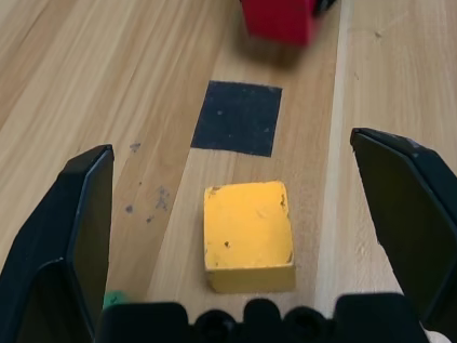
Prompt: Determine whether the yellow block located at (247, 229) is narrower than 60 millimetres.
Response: yep

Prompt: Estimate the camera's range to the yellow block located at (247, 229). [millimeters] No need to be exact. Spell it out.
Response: one hundred ninety-three millimetres

